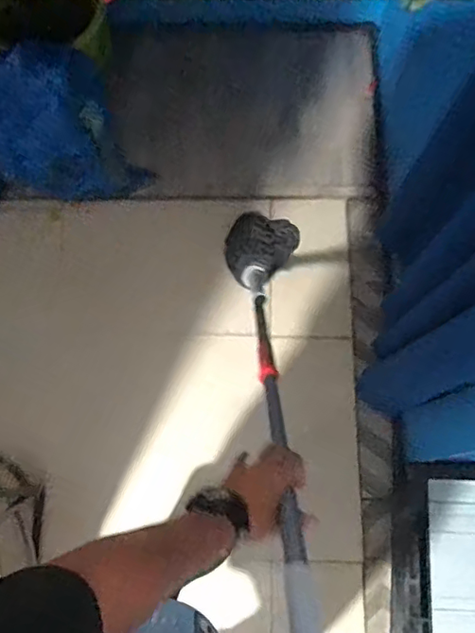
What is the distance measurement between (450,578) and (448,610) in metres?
0.070

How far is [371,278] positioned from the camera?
62.05 inches

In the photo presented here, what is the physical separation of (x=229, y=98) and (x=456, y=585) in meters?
1.416

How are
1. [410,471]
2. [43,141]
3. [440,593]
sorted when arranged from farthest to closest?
1. [43,141]
2. [410,471]
3. [440,593]

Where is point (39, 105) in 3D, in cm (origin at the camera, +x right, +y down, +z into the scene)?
(-52.6, -54.3, 152.9)

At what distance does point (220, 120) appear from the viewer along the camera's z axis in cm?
173.5

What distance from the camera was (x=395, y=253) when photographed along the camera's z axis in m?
1.508

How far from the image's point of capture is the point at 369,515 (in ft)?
4.748

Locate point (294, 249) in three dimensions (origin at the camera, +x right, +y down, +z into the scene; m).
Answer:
(0.156, -0.175, 1.648)

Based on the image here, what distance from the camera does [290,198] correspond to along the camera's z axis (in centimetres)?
167.5

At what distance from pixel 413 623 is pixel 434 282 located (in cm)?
76.8

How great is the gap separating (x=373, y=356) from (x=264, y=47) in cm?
94.9

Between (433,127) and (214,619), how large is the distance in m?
1.194

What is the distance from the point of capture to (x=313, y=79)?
5.808 feet

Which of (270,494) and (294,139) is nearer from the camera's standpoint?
(270,494)

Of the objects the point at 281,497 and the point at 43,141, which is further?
the point at 43,141

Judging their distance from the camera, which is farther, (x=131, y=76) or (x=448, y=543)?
(x=131, y=76)

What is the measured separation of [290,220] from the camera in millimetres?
1650

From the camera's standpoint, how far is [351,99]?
1.758m

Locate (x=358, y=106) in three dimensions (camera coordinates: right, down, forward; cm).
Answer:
(34.0, -59.0, 175.2)

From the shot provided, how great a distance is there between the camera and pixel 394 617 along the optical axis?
132.7cm

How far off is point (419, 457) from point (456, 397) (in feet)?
0.739

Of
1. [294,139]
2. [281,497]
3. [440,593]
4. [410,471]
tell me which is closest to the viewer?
[281,497]
